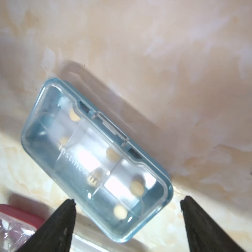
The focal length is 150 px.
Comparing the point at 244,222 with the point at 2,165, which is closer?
the point at 244,222

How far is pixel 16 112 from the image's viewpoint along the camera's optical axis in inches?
5.91

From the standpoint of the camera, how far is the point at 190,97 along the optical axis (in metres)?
0.100

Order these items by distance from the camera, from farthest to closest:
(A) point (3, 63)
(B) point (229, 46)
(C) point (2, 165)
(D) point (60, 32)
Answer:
1. (C) point (2, 165)
2. (A) point (3, 63)
3. (D) point (60, 32)
4. (B) point (229, 46)

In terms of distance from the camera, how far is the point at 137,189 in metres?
0.124

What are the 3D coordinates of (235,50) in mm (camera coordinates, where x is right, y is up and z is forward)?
(67, 43, 88)

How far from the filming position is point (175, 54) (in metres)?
0.099

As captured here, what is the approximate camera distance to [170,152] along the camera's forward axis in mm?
111

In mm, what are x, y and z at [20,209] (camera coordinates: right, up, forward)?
(-118, -87, 170)

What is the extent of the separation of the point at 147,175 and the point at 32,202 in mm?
133

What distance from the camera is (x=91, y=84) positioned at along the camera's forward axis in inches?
4.75

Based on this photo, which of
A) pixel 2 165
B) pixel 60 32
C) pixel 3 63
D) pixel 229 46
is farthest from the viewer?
pixel 2 165

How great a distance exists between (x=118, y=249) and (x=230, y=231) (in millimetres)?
90

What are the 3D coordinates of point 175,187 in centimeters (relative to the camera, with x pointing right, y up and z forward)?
(3.8, -4.5, 11.4)

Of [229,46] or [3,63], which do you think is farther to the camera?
[3,63]

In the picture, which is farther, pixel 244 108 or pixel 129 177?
pixel 129 177

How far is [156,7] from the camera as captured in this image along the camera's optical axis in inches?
3.82

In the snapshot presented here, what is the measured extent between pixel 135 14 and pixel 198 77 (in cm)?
6.0

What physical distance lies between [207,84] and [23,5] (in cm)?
16.1

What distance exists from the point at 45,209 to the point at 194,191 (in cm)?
15.2

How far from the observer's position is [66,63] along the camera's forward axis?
12.4cm

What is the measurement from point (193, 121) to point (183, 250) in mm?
99

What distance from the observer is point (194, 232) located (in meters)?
0.086
